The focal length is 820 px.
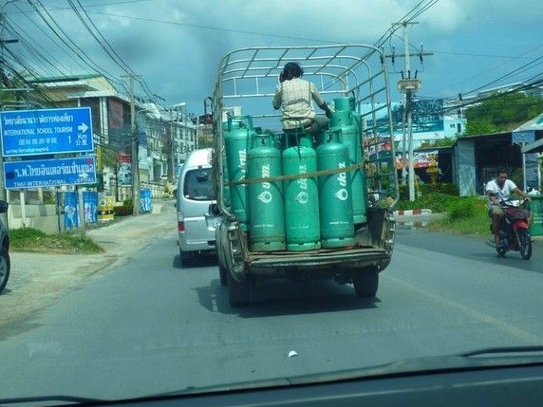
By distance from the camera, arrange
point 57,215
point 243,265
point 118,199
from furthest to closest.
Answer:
point 118,199 > point 57,215 > point 243,265

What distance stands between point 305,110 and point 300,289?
276 centimetres

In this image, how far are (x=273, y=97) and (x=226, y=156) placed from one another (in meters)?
1.06

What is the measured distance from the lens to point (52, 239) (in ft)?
76.1

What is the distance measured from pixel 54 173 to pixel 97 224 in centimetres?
1906

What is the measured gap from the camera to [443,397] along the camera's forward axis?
3.67 m

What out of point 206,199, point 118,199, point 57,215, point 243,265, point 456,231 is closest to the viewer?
point 243,265

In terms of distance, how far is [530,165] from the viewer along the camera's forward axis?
3804 cm

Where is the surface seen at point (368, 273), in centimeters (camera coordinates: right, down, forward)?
(116, 84, 974)

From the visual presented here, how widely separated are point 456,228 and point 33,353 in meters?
19.5

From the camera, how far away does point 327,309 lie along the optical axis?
9.48 m

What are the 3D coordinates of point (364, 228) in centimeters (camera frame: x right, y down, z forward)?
(113, 30, 994)

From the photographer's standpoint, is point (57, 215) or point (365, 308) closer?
point (365, 308)

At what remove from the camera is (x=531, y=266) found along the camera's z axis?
45.9ft

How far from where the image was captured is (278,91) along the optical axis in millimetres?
9896

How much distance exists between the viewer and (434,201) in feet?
133

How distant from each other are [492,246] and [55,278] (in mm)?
8655

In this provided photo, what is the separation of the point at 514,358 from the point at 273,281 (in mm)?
7159

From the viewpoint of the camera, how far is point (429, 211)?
128 feet

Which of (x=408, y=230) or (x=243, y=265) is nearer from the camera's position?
(x=243, y=265)

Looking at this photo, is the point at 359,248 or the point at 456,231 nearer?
the point at 359,248

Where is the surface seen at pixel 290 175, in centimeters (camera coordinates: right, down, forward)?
(21, -31, 908)

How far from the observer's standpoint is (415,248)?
19.4 m
